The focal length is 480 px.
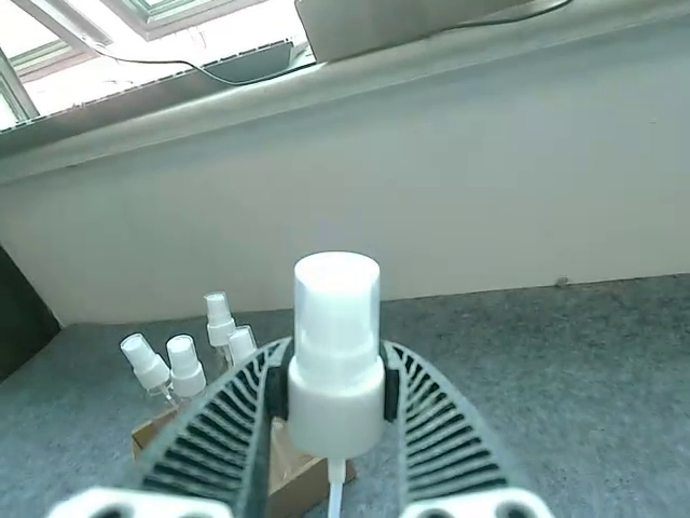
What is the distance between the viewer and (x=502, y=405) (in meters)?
0.40

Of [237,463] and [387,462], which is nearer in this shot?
[237,463]

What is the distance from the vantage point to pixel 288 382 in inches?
4.27

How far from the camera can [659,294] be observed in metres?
0.44

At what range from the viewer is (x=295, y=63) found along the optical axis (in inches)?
17.98

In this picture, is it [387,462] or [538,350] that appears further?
[538,350]

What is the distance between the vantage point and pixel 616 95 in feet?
1.29

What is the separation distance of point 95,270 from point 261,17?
1.358ft

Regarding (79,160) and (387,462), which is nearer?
(387,462)

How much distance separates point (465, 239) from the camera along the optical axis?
499 millimetres

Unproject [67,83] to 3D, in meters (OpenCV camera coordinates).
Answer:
(-0.356, -0.217, 0.599)

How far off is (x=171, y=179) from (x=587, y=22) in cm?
43.9

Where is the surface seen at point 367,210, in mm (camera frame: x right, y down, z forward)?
(10, -52, 512)

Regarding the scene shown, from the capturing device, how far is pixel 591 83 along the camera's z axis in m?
0.39

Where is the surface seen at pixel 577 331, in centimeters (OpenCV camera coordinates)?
(19.6, 6.4, 43.5)

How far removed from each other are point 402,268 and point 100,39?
1.359 feet

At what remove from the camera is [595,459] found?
336 millimetres

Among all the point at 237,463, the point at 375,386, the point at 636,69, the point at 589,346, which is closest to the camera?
the point at 237,463

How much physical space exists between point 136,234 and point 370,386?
593 mm

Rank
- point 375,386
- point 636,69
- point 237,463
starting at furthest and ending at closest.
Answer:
point 636,69 → point 375,386 → point 237,463

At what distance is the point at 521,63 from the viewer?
15.69 inches

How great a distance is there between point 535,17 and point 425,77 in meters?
0.10

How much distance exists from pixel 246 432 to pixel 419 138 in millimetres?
400
